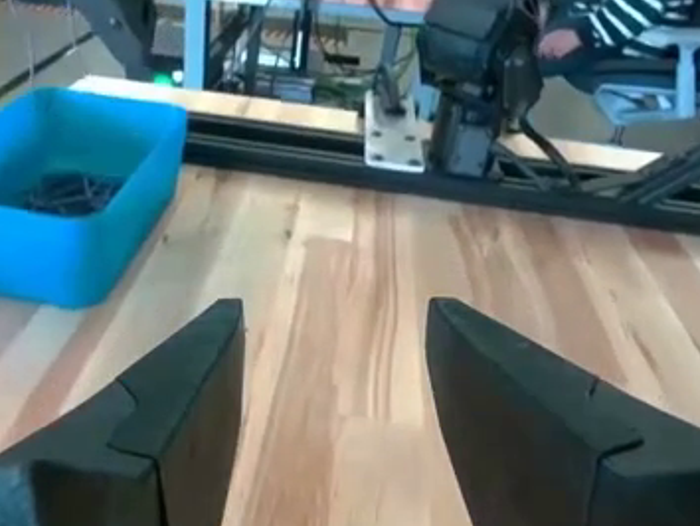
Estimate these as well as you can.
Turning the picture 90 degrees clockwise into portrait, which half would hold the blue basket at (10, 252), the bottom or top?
top
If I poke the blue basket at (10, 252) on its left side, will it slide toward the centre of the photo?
yes
